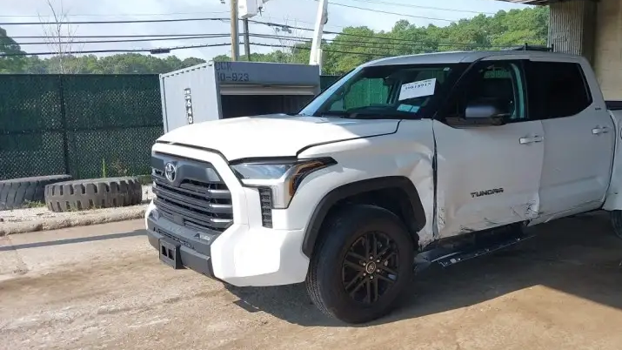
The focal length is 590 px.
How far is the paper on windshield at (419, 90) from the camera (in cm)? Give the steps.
Opposite edges: (399, 93), (435, 86)
Actual span ≈ 30.6 cm
Span in the image = √((435 - 399)² + (93 - 86)²) = 37 px
Distance from the camera = focal length · actual span / span in the image = 590 · 30.6 / 37 = 487.9 cm
